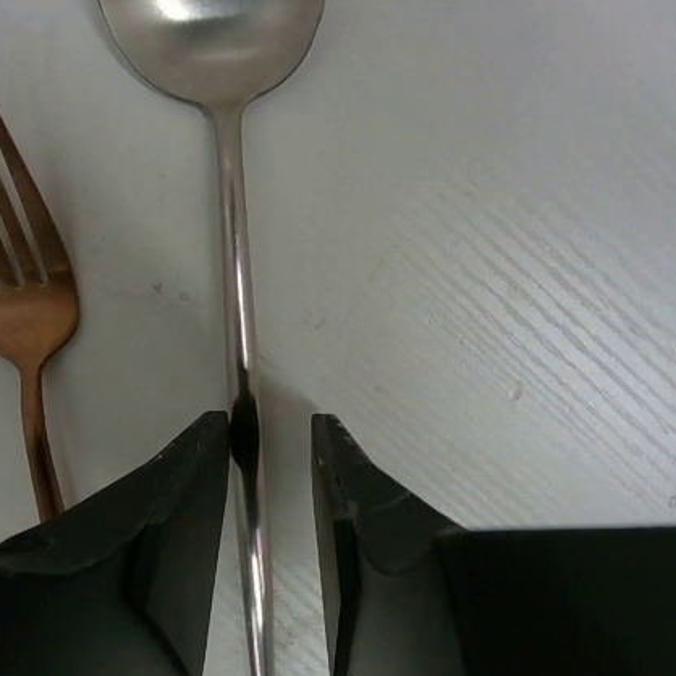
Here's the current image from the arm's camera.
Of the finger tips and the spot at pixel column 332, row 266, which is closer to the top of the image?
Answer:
The spot at pixel column 332, row 266.
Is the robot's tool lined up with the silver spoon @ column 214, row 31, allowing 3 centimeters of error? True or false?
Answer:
False.
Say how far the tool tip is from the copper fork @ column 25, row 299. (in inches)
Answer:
Approx. 2.6 inches.
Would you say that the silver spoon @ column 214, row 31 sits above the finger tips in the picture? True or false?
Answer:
True.
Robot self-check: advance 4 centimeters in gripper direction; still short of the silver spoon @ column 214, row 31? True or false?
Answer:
True.
